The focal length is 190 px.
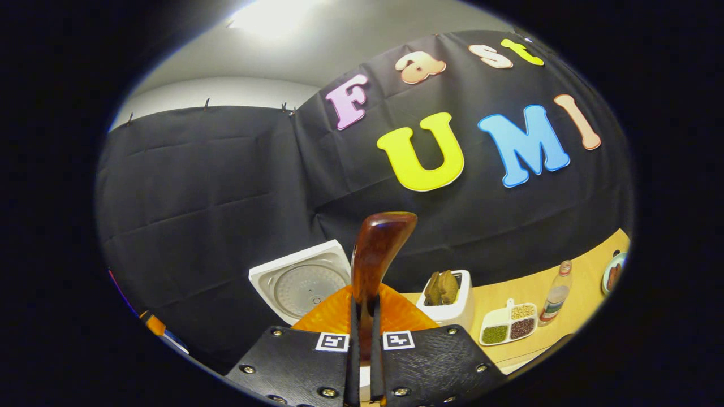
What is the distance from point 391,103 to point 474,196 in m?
0.586

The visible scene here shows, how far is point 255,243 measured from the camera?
0.815 meters

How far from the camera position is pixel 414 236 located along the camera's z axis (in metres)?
0.747

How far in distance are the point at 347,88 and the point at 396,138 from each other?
469mm

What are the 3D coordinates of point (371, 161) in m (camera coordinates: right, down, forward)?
(0.034, -0.229, 0.797)

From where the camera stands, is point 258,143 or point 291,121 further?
point 291,121

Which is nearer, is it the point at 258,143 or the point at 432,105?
the point at 432,105

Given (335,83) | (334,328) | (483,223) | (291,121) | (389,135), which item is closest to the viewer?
(334,328)

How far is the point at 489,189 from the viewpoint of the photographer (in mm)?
549

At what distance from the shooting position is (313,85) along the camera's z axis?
203.1cm

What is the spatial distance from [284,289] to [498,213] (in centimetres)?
72.9

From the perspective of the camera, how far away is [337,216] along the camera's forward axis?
37.15 inches

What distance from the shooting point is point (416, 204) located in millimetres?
722

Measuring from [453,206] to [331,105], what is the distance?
0.877 m

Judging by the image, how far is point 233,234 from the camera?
74.4 centimetres

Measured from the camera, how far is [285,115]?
1.059 metres

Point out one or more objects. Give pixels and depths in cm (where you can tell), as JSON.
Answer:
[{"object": "table", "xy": [588, 305]}, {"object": "plate", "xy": [606, 280]}, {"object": "holder", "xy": [451, 302], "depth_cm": 33.0}, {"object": "white divided tray", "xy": [509, 325]}, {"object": "small bottle", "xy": [554, 295]}, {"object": "cooker lid", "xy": [300, 285], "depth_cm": 36.6}]

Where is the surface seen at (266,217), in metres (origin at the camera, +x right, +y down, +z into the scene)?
(-0.517, 0.071, 0.866)
